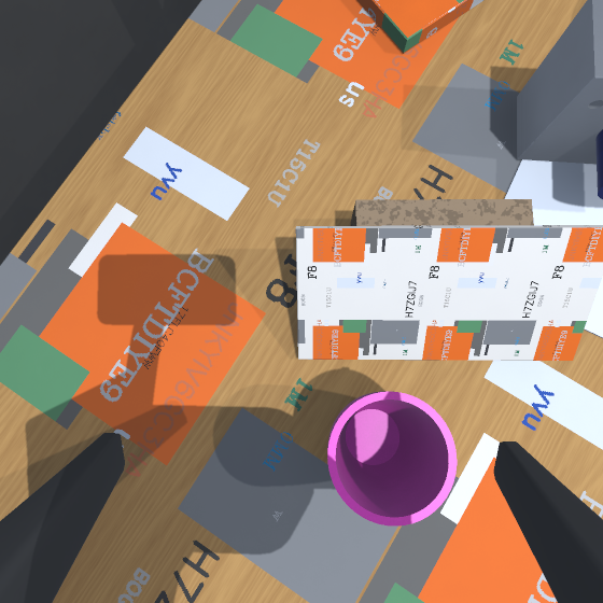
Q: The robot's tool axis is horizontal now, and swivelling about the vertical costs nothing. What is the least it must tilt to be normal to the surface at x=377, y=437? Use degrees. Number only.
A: 90
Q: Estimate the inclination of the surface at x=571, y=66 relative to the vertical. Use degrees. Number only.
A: 0
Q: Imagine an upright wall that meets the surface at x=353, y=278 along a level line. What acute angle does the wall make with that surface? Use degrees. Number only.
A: 52
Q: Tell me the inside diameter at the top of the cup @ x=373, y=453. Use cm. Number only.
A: 5
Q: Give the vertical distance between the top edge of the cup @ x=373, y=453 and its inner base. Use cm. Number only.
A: 6
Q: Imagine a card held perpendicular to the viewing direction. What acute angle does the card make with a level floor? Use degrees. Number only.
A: 10
